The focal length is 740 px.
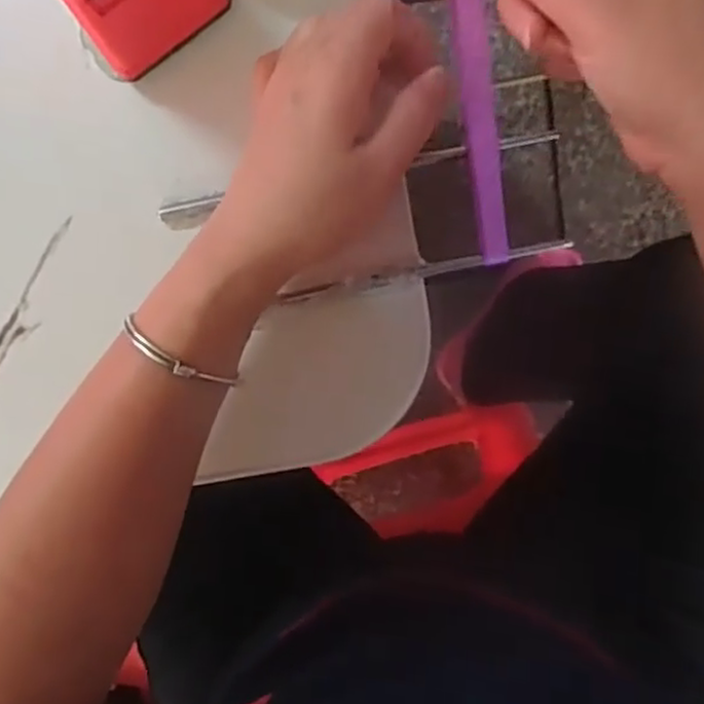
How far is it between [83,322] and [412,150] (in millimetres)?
177

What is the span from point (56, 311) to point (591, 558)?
1.289ft

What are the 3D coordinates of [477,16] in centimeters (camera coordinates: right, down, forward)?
(4.7, -12.5, 28.4)

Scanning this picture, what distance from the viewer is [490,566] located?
1.811 ft

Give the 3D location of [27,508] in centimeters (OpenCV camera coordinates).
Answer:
(-12.2, 5.9, 27.4)

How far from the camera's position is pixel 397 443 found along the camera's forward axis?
0.903 metres

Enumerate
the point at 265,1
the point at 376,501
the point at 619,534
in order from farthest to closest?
the point at 376,501
the point at 619,534
the point at 265,1

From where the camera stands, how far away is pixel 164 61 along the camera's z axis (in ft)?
1.139

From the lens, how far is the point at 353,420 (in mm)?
348

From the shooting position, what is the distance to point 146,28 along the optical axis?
313 mm

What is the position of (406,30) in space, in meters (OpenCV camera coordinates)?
(0.022, -0.127, 0.301)

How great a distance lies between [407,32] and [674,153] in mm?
113

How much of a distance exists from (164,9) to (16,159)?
107 millimetres

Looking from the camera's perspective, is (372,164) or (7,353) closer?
(372,164)

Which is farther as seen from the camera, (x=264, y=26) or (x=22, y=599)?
(x=264, y=26)

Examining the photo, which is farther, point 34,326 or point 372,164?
point 34,326

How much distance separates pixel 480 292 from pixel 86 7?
2.735 feet

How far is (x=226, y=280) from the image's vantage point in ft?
0.912

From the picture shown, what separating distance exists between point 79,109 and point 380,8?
153 mm

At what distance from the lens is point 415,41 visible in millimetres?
306

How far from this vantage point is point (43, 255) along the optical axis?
0.356m

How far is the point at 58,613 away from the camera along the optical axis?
0.270 metres

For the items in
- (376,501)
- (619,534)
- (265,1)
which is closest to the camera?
(265,1)
